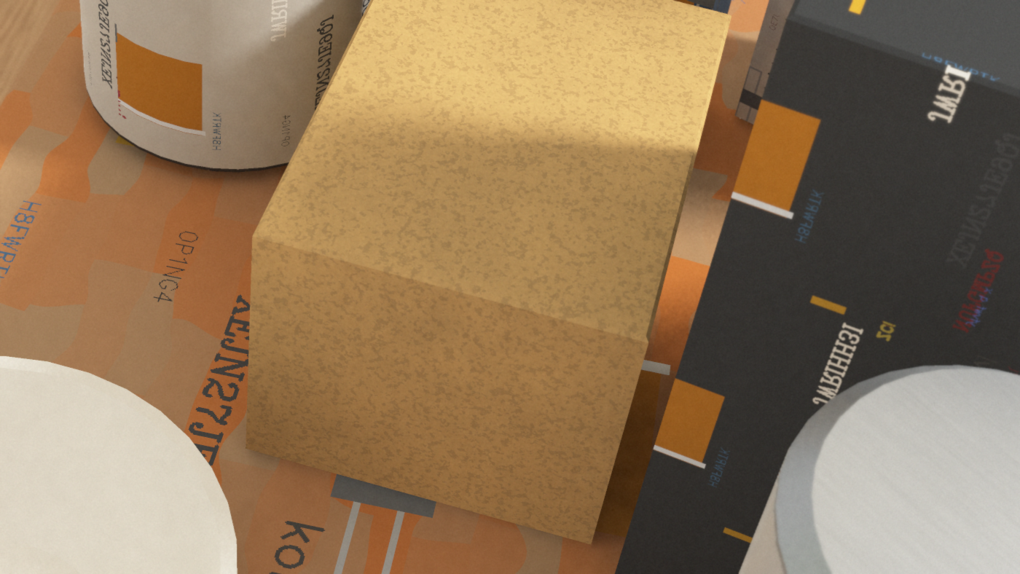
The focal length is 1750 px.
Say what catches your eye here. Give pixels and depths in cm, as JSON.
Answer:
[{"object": "box", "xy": [479, 249], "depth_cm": 33.6}]

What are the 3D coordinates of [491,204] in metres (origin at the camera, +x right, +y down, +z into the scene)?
(-0.004, -0.016, 0.344)

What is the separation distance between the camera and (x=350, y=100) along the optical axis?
0.360m

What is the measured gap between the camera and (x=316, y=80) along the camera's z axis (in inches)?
16.57

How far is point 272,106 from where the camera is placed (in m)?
0.419

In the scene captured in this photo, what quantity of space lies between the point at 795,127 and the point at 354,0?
0.169 m

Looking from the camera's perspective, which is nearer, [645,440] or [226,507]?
[226,507]

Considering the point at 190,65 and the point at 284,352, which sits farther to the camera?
the point at 190,65

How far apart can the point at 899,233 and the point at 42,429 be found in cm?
17.6

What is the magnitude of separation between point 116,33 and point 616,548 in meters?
0.167

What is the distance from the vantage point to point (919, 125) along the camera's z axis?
0.863 feet

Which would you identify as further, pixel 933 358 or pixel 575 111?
pixel 575 111

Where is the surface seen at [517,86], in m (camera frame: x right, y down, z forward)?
(0.002, -0.042, 0.370)

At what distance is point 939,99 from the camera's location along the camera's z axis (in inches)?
10.19

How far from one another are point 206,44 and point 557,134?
93 mm

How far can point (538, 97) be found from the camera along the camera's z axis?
1.208 feet

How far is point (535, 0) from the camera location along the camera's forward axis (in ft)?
1.281

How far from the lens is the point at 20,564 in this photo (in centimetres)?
34.9
